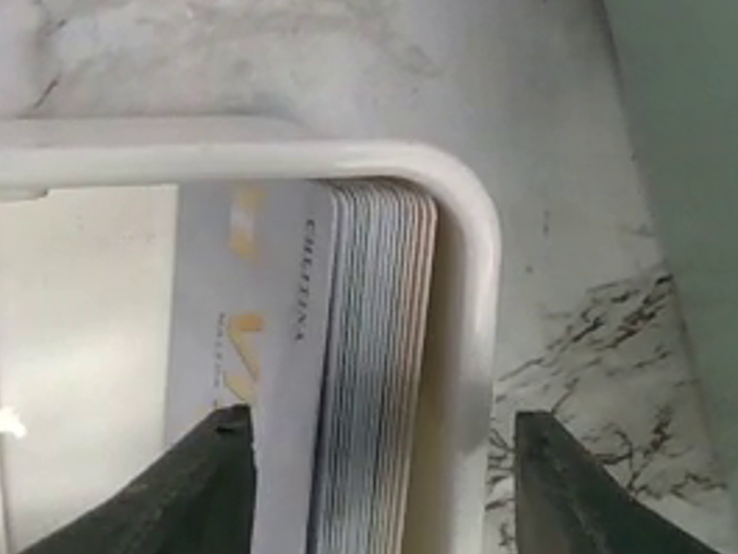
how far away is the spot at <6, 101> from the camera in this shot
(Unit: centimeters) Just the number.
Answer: 18.3
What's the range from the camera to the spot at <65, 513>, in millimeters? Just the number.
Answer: 205
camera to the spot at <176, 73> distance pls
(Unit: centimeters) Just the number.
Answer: 19.0
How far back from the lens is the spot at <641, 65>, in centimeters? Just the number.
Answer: 19.1
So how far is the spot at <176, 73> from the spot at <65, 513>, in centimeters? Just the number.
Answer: 8.3
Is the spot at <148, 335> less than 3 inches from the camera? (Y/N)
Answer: N
